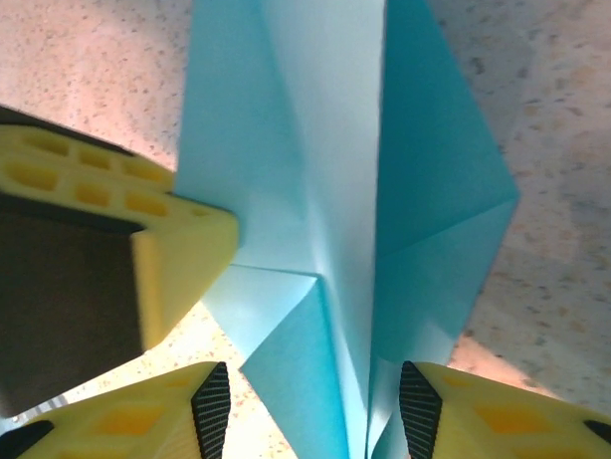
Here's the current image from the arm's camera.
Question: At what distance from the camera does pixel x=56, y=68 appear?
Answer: approx. 9.6 inches

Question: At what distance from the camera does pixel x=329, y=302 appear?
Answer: approx. 4.7 inches

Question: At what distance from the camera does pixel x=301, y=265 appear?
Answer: approx. 4.7 inches

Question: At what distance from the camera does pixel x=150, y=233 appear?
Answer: approx. 3.3 inches

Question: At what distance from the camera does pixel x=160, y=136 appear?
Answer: approx. 7.2 inches

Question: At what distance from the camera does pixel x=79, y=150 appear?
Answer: approx. 4.1 inches

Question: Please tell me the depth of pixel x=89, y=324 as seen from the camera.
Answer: approx. 3.3 inches

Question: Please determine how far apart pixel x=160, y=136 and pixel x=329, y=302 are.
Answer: approx. 4.7 inches

